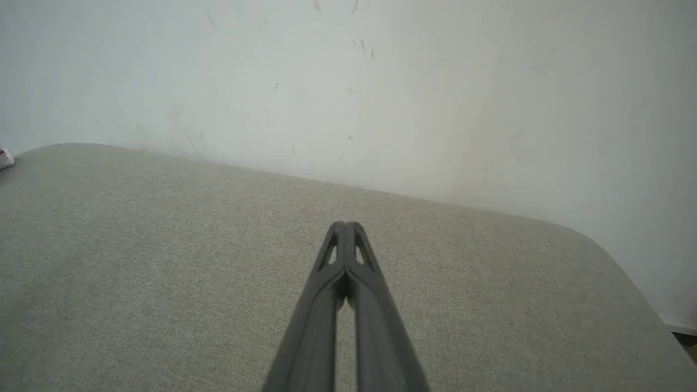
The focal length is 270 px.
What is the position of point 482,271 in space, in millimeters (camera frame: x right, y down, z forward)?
(157, 89, 305)

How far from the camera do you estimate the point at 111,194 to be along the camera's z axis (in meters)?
0.367

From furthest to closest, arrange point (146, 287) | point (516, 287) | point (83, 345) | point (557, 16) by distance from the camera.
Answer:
point (557, 16)
point (516, 287)
point (146, 287)
point (83, 345)

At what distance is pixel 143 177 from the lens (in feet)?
1.365

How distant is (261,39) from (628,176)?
684 mm

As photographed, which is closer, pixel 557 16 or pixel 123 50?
pixel 557 16

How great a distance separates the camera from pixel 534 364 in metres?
0.222

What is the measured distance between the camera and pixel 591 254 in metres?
0.371

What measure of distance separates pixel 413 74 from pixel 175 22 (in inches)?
17.58

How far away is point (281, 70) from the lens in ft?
1.611

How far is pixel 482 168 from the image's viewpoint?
19.70 inches

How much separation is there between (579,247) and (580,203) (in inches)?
6.42

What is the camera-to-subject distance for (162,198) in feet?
1.198

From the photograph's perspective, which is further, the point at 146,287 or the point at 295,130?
the point at 295,130

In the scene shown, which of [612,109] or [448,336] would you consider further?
[612,109]

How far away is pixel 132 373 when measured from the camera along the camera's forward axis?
0.631 feet

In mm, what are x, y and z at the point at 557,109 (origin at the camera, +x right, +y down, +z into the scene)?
(339, -136, 419)

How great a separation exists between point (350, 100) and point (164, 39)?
384mm

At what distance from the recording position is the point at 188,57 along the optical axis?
0.521 metres

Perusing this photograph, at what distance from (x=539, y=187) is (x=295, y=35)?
51.7 centimetres

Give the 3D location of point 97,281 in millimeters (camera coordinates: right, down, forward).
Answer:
(-235, 83, 248)

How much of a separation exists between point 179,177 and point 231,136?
0.199m

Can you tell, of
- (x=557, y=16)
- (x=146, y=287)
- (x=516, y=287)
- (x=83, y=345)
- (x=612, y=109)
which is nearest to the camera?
(x=83, y=345)
